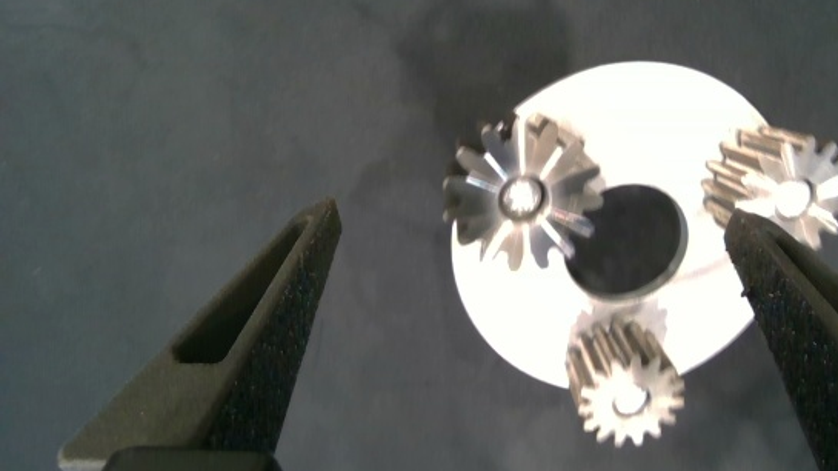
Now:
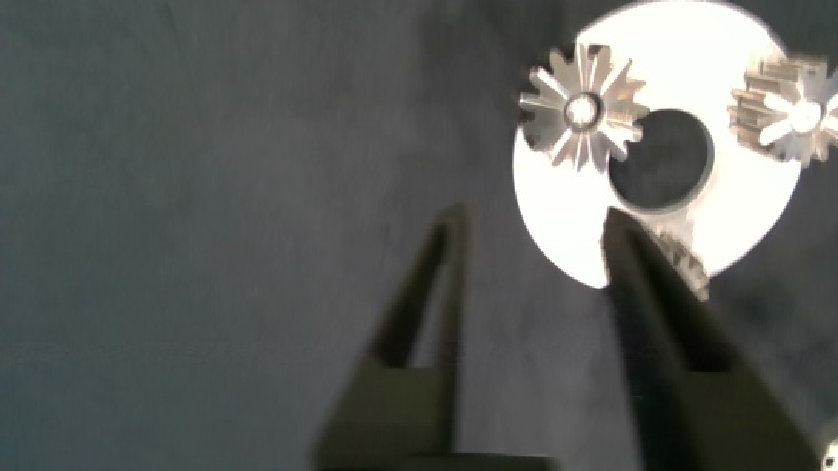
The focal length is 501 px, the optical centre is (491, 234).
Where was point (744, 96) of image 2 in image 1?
[721, 171]
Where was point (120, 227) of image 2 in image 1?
out of view
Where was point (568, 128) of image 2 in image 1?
[506, 217]
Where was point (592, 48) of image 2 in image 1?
[534, 123]
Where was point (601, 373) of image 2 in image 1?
out of view
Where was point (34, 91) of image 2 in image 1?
out of view
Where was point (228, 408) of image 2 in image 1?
out of view
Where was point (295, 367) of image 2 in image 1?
out of view
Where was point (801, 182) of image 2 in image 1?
hidden
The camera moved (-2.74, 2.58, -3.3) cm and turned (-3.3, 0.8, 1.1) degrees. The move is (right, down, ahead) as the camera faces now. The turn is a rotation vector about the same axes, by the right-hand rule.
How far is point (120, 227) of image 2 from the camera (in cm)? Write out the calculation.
Match in image 1: out of view, so can't triangulate
Estimated depth: about 23.5 cm
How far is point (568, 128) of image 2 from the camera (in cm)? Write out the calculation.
Match in image 1: (506, 217)
Lens distortion: small
Without the rotation = (506, 217) rotated by (3.3, -0.8, -1.1) degrees = (498, 188)
Shift in x = 498 - 568 = -70 px
Pixels from centre = 498 - 491 = 7 px
Depth = (focal length * move right - pixels from centre * move ahead) / shift = (501 * (-2.74) - 7 * (-3.3)) / (-70) = (-1372.74 - (-23.1)) / (-70) = -1349.64 / (-70) = 19.3 cm
